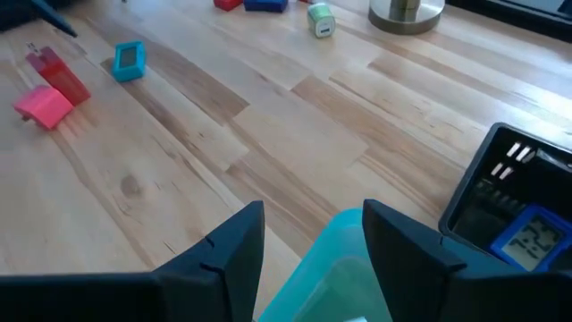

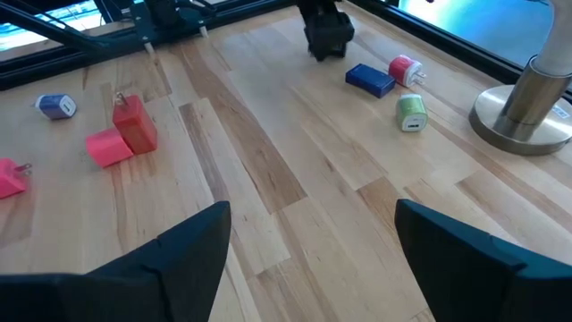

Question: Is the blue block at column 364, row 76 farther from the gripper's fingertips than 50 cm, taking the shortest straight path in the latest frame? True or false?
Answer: False.

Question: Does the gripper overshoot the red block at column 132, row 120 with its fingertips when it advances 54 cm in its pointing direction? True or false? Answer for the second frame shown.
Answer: True.

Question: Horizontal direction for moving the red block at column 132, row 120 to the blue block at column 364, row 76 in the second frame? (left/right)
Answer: right

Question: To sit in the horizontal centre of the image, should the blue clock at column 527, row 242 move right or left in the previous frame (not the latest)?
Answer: left

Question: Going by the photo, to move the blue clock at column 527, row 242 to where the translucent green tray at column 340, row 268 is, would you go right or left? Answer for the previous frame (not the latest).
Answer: left

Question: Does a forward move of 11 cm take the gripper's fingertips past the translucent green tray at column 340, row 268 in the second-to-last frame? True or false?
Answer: True.

